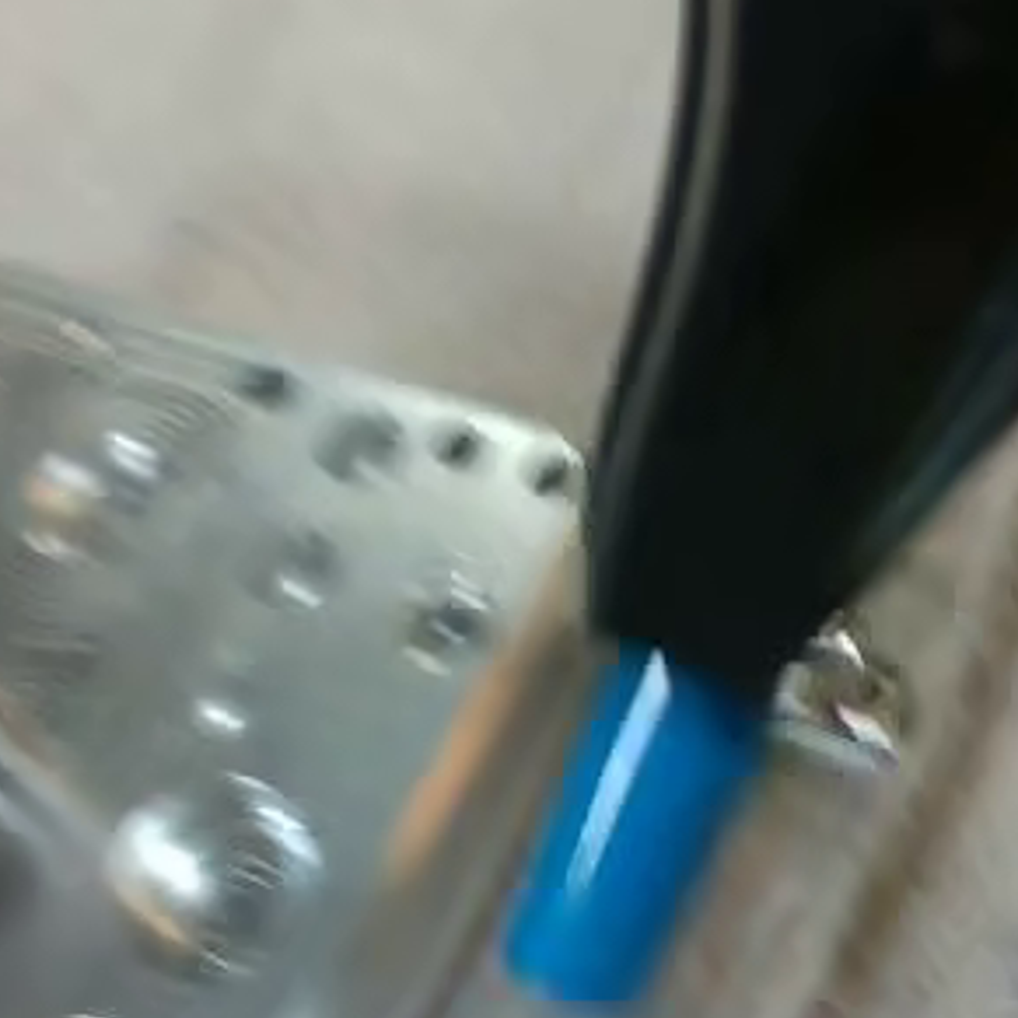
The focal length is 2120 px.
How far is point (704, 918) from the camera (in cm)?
41.7
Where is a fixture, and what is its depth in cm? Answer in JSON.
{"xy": [12, 865], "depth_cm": 39.0}
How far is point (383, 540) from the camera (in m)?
0.403
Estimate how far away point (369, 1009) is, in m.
0.381
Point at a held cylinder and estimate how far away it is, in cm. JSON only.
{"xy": [624, 827], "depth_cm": 19.8}
